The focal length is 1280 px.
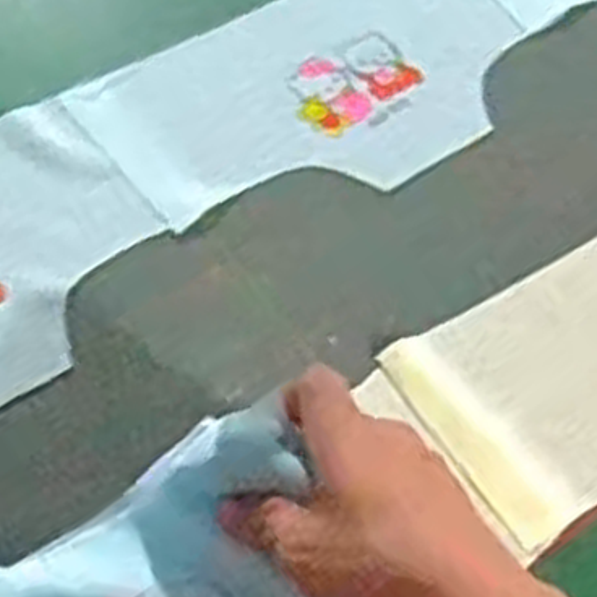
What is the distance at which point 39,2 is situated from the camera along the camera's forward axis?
79.2 cm

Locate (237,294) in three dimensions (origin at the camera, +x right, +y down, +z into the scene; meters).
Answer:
(-0.032, -0.002, 0.670)

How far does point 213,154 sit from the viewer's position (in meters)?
0.715

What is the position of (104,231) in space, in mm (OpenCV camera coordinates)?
(-102, -35, 674)

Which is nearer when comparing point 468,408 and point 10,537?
point 10,537

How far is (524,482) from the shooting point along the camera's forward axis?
626 mm

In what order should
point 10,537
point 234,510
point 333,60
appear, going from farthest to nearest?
point 333,60, point 10,537, point 234,510

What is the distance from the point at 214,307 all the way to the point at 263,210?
0.068 metres

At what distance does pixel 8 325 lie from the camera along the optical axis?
0.643 metres

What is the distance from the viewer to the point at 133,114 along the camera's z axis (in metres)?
0.727

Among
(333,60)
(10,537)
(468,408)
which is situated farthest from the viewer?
(333,60)

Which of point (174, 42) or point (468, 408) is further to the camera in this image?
point (174, 42)

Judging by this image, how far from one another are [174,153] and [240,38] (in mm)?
107

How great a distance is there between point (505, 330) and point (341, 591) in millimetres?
234

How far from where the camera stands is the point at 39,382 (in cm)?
63.1

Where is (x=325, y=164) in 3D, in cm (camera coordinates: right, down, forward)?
(1.5, -7.6, 71.9)

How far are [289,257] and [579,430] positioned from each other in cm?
17.8

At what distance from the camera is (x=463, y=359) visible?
0.656 metres

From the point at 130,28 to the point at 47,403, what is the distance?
26.9 cm

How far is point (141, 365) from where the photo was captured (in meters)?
0.639

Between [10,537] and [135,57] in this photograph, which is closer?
[10,537]

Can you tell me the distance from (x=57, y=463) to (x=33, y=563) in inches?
2.31

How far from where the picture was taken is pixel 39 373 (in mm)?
632
